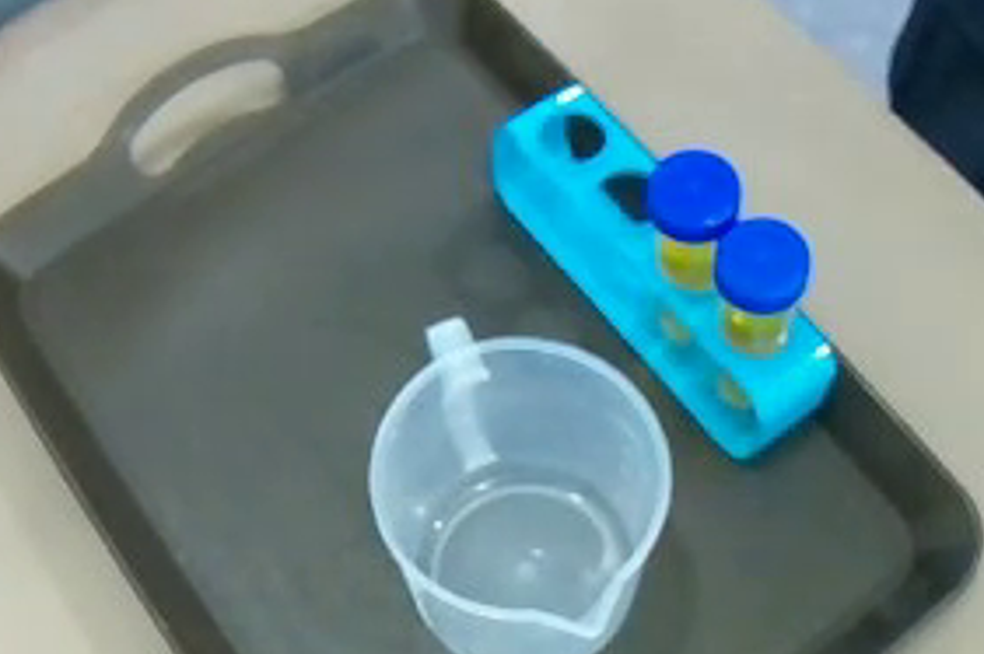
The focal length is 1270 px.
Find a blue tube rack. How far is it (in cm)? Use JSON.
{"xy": [569, 159], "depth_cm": 53.6}
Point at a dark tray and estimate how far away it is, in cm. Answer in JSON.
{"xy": [201, 323], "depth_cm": 54.7}
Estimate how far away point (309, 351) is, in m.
0.541
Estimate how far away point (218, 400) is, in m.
0.533
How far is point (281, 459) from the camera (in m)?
0.523
